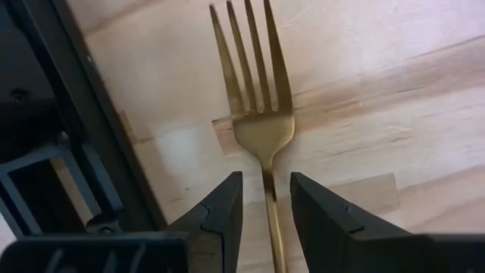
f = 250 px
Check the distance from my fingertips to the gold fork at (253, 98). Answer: 37 millimeters.
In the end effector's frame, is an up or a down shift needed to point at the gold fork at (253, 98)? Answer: Up.
